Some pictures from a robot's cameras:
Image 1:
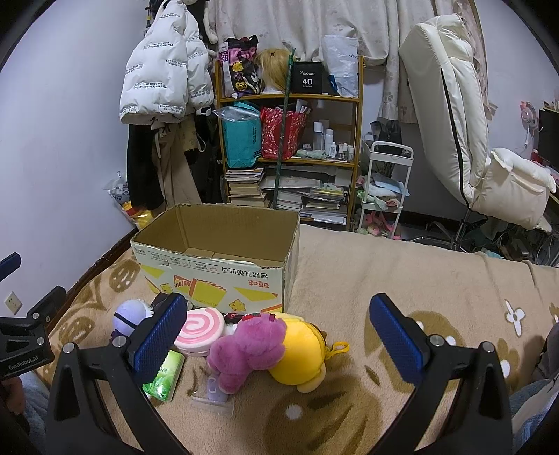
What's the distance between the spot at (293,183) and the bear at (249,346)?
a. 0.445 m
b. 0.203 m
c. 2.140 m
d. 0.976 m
d
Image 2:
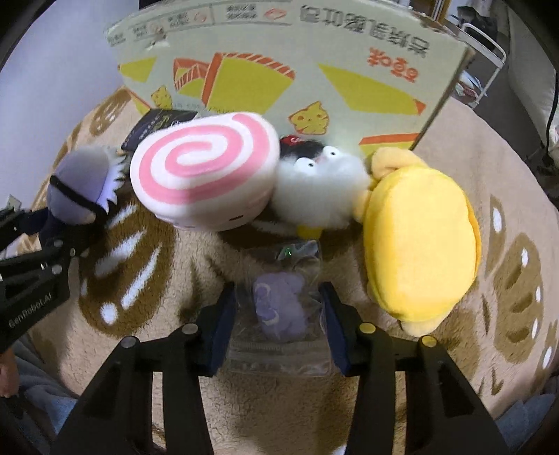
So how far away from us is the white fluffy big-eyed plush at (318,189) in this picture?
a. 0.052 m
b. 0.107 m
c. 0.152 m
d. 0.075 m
b
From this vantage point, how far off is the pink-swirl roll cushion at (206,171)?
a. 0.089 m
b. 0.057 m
a
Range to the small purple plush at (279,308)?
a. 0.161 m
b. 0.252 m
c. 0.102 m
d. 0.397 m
c
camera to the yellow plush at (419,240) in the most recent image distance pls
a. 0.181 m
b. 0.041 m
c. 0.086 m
c
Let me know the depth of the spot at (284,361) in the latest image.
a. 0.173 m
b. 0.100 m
b
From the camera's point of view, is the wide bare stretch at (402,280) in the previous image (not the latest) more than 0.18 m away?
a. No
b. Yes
b
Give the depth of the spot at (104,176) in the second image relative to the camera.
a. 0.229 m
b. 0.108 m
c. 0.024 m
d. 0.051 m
b
